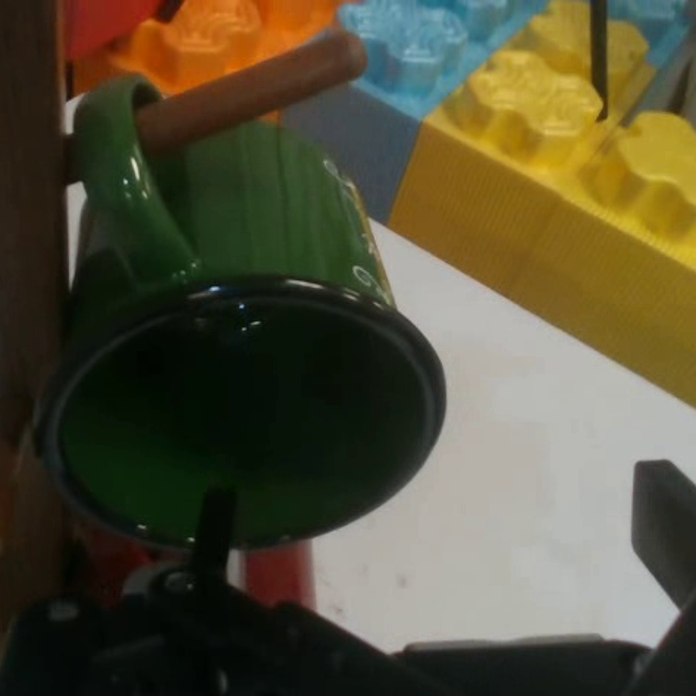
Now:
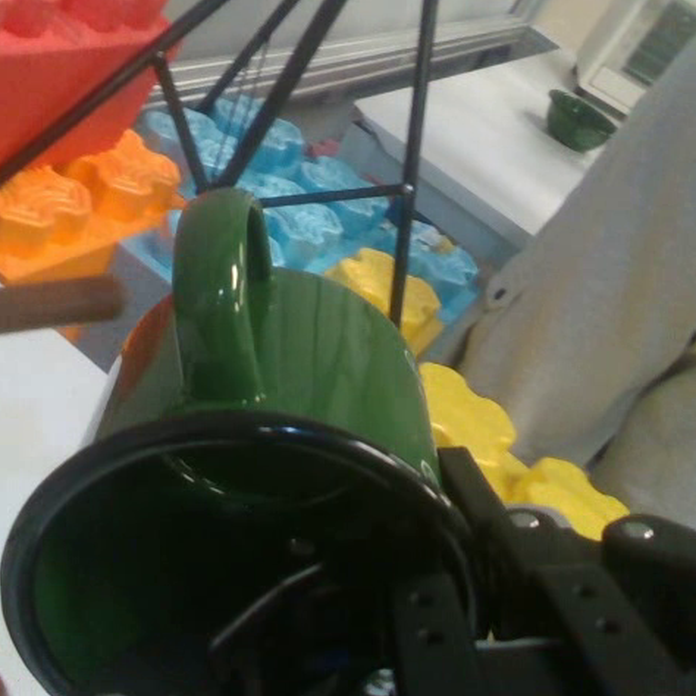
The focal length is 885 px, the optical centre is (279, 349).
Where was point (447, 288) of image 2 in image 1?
[654, 26]
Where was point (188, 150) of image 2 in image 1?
out of view
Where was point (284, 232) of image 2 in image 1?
[462, 2]
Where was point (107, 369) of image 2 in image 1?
hidden
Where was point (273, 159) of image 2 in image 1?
out of view
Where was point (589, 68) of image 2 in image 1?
out of view
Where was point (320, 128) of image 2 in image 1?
out of view
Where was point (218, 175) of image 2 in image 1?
out of view
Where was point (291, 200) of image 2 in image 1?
out of view
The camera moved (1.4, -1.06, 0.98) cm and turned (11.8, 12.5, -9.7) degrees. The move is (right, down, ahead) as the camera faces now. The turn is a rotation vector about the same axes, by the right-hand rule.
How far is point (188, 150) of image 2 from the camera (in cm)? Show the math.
Same point in image 1: out of view, so can't triangulate
Depth by eye ≈ 96.1 cm
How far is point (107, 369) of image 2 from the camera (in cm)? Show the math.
Same point in image 1: hidden, so can't triangulate
Depth by eye ≈ 99.9 cm
